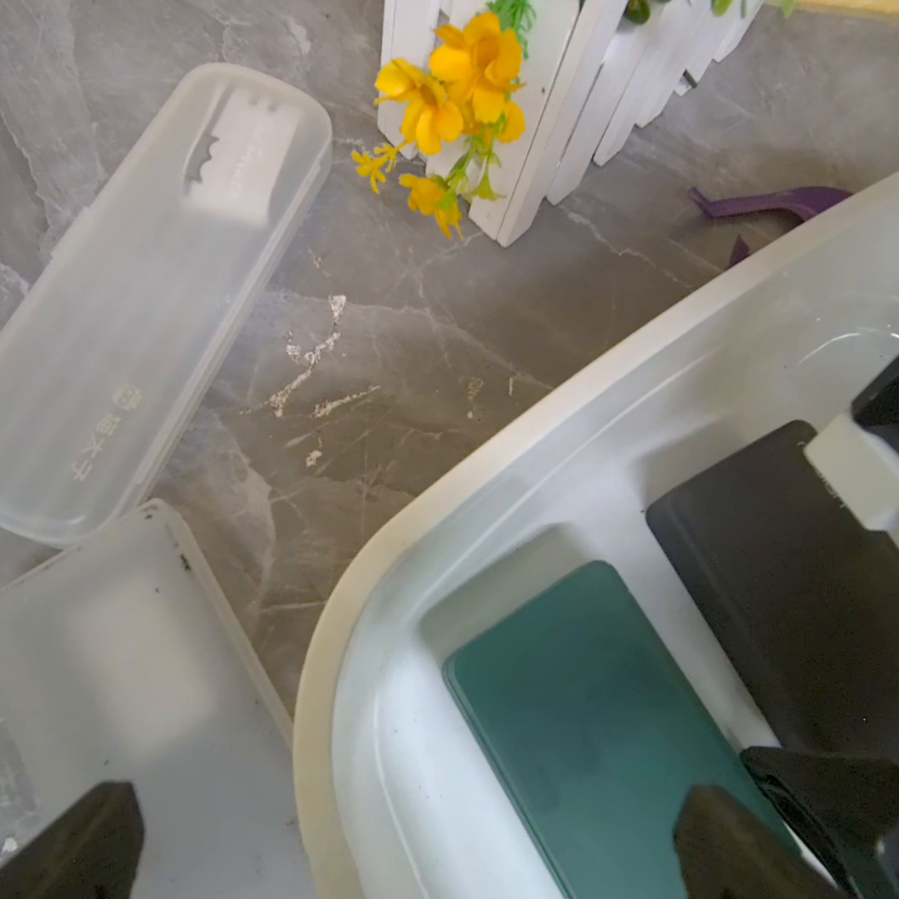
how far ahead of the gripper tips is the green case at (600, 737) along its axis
Approximately 7.2 centimeters.

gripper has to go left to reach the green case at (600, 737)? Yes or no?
No.

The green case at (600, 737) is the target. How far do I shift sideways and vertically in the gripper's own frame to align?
6.7 centimeters to the right; 6.4 centimeters down.

